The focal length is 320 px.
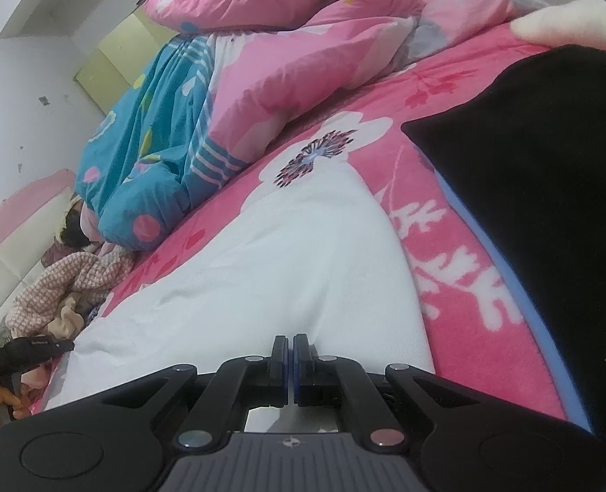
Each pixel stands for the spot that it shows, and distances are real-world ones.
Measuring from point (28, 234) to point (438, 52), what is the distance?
160.7cm

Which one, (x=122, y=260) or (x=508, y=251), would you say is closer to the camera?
(x=508, y=251)

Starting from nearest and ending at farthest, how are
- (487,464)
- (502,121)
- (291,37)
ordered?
1. (487,464)
2. (502,121)
3. (291,37)

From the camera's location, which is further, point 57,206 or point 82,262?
point 57,206

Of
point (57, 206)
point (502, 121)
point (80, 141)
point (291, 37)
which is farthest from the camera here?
point (80, 141)

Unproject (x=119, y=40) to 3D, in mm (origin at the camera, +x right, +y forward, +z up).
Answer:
(-1249, 1685, 1460)

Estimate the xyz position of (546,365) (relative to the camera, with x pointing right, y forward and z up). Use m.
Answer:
(0.087, 0.087, -0.041)

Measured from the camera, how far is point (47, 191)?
127.2 cm

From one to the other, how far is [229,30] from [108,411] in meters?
0.900

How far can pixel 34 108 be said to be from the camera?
1.405 meters

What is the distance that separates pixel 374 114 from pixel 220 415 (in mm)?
458

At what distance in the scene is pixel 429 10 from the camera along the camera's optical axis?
0.562m

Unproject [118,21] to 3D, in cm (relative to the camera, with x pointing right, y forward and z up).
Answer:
(-145.6, 187.3, 185.5)

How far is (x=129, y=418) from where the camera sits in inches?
2.23

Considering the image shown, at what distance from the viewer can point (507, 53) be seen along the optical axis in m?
0.344

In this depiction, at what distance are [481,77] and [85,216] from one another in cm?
108.8

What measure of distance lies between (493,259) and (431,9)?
0.720 metres

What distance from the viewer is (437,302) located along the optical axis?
0.461ft

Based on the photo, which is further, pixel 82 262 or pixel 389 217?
pixel 82 262

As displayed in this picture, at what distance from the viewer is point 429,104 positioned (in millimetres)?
351

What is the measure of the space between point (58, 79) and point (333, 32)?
2297 millimetres

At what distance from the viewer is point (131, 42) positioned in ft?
5.644

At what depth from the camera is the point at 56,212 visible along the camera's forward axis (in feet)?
4.129
